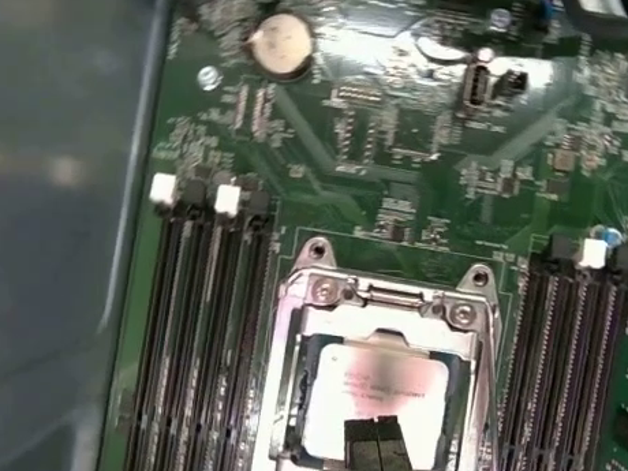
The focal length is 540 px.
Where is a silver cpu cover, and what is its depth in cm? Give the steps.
Pixel: (367, 347)
Opposite edges: (269, 359), (494, 392)
Size in the image = sqrt((494 - 269)^2 + (392 - 359)^2) = 227 px
Real size: about 7.6 cm
Distance from the camera = focal length * real size / size in the image = 540 * 7.6 / 227 = 18.1 cm
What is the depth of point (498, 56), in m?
0.184
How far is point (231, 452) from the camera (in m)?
0.184
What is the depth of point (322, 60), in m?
0.185
